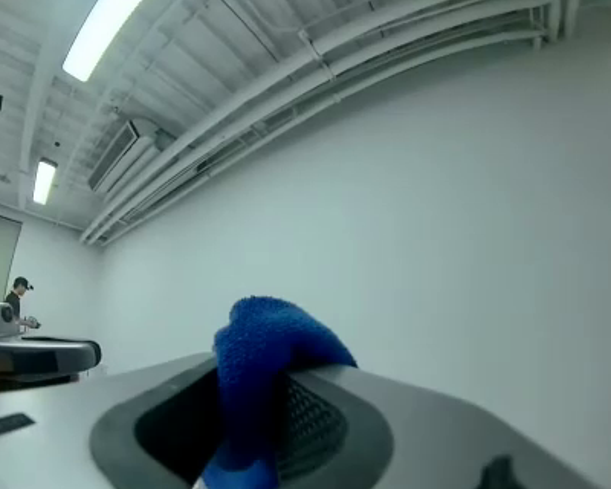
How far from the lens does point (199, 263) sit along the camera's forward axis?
1661mm

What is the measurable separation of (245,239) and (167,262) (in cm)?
96.3

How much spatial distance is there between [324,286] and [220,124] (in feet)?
4.754

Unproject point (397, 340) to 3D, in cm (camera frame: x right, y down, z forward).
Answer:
(41.3, 40.8, 98.0)

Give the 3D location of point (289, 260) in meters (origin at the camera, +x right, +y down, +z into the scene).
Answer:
(-0.089, 0.092, 1.320)

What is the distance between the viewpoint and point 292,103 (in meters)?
1.391

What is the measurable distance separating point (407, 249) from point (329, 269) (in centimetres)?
38.5

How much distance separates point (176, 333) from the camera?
1600mm

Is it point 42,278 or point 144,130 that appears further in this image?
point 42,278

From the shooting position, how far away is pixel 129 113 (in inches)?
53.80

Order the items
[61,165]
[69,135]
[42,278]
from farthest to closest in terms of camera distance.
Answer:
[42,278], [61,165], [69,135]

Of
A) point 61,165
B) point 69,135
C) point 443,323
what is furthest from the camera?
point 61,165

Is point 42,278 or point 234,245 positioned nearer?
point 234,245

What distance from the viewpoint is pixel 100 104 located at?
3.308 ft

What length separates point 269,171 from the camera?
1.549m

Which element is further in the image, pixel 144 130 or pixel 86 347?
pixel 144 130

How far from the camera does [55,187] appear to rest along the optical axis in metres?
1.755

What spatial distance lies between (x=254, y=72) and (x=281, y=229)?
3.698ft

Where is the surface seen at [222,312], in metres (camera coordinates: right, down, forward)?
(-0.544, 0.465, 1.446)

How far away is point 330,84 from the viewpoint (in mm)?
1354

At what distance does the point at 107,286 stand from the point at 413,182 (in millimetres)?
3698

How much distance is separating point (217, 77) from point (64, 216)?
3200 mm

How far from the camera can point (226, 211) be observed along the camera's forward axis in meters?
1.651
